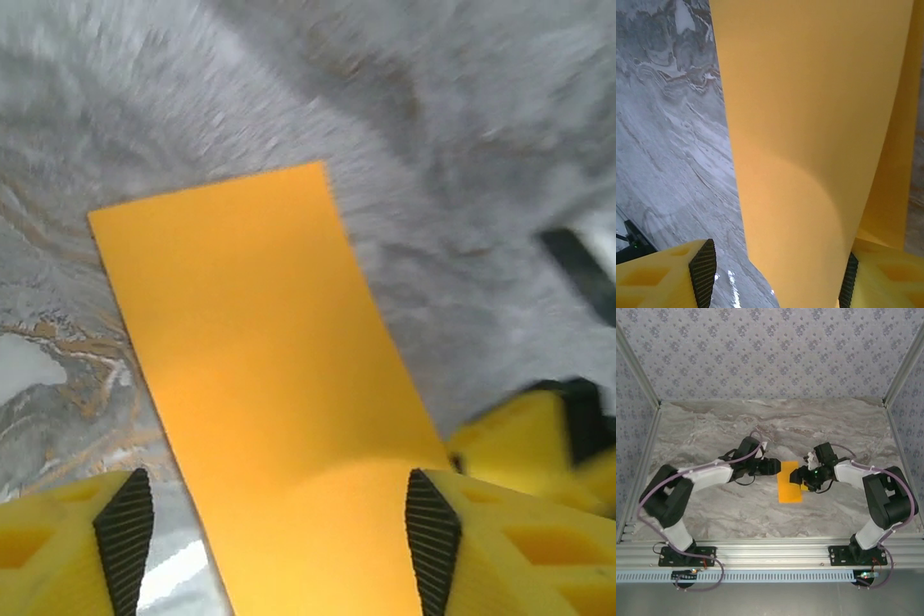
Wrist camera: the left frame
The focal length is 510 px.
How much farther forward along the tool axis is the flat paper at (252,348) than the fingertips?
8 centimeters.

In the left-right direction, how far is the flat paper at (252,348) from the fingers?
Should be 1 centimeter to the left.

